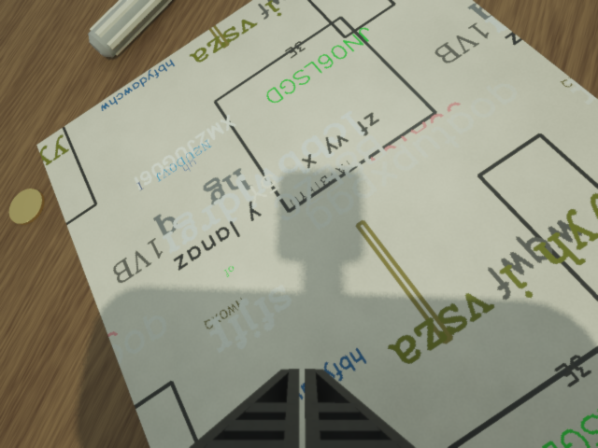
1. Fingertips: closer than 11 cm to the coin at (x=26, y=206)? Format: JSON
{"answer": false}
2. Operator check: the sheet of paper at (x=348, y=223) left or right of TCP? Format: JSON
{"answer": "right"}
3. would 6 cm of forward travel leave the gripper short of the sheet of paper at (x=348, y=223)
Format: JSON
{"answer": true}
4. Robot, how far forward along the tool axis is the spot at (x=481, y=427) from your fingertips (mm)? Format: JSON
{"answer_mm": 27}
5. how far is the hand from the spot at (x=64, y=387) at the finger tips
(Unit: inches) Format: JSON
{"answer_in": 4.8}
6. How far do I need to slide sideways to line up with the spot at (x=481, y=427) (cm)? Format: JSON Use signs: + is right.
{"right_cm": 5.6}
